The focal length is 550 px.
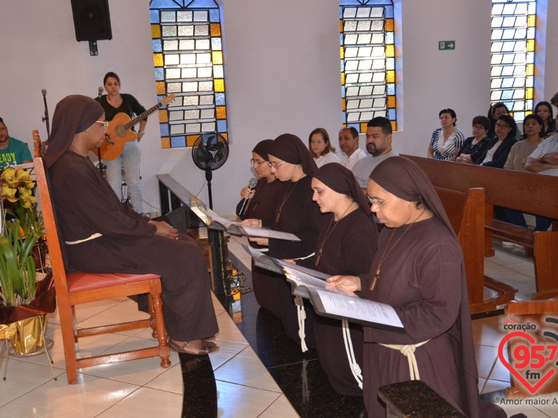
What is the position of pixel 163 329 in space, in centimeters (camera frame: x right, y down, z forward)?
(-75, 78, 355)

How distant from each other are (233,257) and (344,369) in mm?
3362

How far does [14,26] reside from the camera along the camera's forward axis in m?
7.96

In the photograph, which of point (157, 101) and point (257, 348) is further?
point (157, 101)

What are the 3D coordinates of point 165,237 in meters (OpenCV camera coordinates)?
(-0.75, 0.19, 3.61)

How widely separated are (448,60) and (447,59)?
1.1 inches

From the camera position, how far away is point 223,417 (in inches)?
117

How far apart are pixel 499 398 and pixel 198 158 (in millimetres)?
5381

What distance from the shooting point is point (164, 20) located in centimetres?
880

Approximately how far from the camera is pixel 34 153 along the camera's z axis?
3.13 meters

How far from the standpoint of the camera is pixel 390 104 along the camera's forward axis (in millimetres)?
10025

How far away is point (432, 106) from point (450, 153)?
2.14m

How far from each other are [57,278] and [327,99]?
23.0 ft

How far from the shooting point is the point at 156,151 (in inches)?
347

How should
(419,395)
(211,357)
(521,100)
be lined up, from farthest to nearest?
1. (521,100)
2. (211,357)
3. (419,395)

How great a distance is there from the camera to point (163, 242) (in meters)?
3.52

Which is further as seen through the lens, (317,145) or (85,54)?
(85,54)

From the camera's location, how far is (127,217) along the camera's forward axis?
11.1 feet

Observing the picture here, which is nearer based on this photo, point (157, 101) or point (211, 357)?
point (211, 357)

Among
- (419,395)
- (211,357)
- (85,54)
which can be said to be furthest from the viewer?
(85,54)

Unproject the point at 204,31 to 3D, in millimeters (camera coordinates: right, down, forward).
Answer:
(-1229, -2937, 9030)

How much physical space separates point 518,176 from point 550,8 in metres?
6.78

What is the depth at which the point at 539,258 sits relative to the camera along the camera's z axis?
4.27 metres
